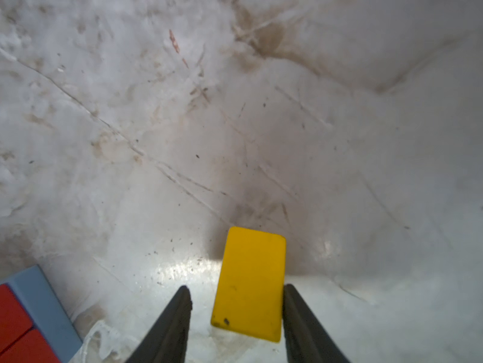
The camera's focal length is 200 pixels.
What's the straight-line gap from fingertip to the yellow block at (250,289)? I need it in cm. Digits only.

1.1

